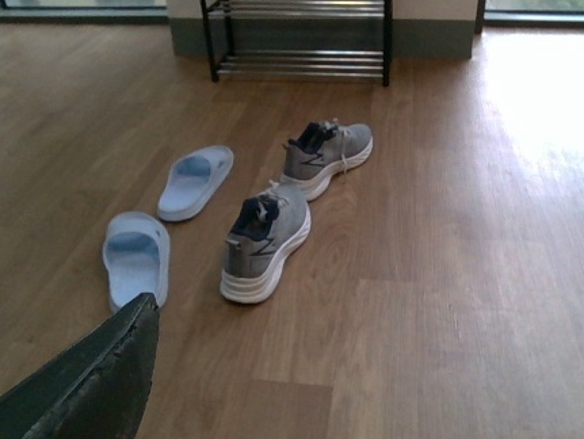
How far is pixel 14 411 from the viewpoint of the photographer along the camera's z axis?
2.91 inches

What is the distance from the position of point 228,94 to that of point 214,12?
29.3 cm

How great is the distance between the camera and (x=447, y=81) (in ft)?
5.025

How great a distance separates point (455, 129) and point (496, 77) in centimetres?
40.1

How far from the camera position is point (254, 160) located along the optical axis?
47.33 inches

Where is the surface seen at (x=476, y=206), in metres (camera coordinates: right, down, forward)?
(0.349, -0.024, 0.997)

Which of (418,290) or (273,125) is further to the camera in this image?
(273,125)

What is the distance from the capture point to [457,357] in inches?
28.47

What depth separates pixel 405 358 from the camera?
2.389ft

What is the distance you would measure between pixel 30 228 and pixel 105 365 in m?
1.059

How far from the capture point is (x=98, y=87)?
5.367 feet

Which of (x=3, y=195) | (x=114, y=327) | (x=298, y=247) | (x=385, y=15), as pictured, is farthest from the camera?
(x=385, y=15)

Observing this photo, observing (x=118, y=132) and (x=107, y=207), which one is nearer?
(x=107, y=207)

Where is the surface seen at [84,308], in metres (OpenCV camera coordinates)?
(-0.314, 0.135, 0.859)

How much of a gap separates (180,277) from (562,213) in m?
0.692

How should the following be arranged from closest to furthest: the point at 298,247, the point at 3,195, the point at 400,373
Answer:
the point at 400,373 → the point at 298,247 → the point at 3,195

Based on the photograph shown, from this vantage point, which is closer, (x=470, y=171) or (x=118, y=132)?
(x=470, y=171)

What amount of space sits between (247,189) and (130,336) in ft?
3.333

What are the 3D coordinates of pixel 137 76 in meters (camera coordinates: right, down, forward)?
(-0.477, -0.446, 1.701)

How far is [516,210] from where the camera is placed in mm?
980

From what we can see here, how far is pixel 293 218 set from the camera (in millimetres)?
875

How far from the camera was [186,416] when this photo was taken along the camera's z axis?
2.256 ft

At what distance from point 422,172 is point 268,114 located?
0.472 metres
